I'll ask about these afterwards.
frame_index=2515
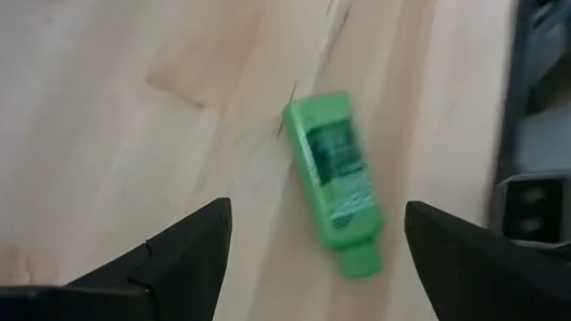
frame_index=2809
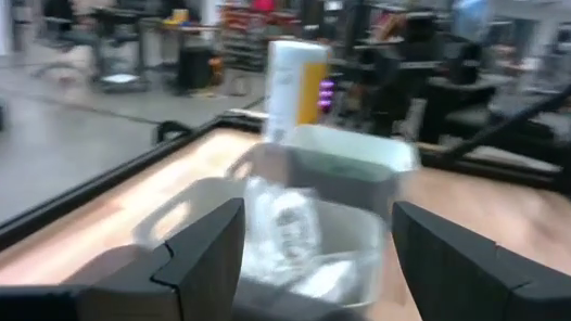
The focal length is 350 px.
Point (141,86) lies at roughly 315 cm from the camera.
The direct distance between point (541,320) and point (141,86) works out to 344 cm.
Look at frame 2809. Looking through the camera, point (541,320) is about 5 cm away.
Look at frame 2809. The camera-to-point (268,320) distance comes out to 25 cm.
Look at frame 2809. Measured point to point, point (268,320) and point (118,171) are 29 cm apart.
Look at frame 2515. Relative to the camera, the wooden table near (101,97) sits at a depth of 18 cm.
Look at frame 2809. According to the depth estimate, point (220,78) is 332 cm from the camera.
